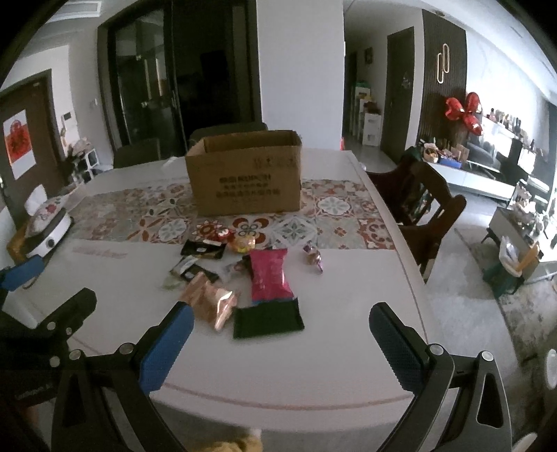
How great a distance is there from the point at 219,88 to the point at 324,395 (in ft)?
6.228

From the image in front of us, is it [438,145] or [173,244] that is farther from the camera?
[438,145]

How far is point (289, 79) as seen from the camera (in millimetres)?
1183

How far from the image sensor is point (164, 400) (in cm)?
18.0

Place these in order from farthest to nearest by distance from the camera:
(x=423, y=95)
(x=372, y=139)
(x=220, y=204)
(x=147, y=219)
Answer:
1. (x=372, y=139)
2. (x=423, y=95)
3. (x=147, y=219)
4. (x=220, y=204)

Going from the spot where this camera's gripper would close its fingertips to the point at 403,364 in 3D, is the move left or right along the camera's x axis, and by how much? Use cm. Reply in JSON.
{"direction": "right", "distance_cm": 4.9}

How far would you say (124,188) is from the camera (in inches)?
25.96

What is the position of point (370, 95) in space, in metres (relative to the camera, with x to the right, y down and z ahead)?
(1.652, -2.693, 3.103)

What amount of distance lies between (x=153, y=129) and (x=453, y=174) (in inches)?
124.46

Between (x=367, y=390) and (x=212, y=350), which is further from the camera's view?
(x=212, y=350)

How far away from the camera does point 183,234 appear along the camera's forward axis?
0.423 m

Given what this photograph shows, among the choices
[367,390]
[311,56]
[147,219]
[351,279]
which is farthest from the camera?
[311,56]

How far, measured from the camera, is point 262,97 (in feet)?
4.181

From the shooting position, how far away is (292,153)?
0.373 m

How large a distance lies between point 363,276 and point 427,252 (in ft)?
0.979

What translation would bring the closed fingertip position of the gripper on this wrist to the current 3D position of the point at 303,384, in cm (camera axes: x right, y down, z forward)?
(2.4, 13.1, 7.7)

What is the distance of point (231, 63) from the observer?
1212mm

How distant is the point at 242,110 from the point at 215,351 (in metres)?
1.696

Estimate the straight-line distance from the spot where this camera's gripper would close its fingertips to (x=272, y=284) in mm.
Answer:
164

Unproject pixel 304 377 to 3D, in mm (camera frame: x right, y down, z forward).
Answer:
(26, 161, 213)

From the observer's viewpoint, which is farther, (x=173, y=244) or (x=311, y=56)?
(x=311, y=56)

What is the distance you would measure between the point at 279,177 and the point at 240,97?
1.419m

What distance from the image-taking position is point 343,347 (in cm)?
24.0

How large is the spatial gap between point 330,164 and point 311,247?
1.377 feet

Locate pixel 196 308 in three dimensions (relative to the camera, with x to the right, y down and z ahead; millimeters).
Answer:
(-116, 94, 266)

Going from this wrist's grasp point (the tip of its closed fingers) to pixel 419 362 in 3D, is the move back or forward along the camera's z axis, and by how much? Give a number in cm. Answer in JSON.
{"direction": "back", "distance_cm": 7.2}

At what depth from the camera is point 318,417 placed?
6.82 inches
